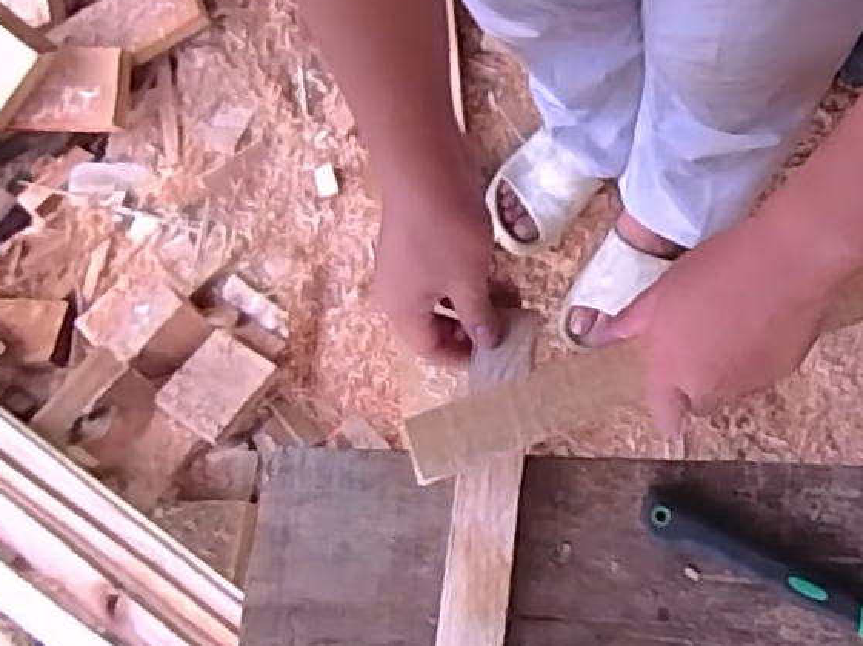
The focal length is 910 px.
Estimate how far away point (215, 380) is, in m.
1.167
